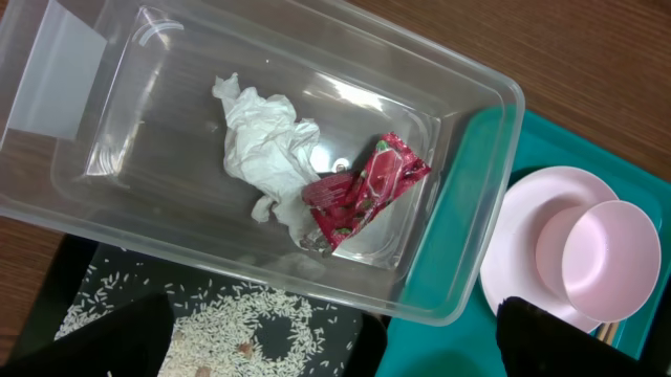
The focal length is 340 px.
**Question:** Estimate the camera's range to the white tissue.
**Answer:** 0.263 m

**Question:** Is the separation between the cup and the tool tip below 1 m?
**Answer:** yes

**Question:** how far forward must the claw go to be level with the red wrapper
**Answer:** 0.190 m

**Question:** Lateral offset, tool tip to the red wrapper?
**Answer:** 0.011 m to the right

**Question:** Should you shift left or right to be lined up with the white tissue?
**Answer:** left

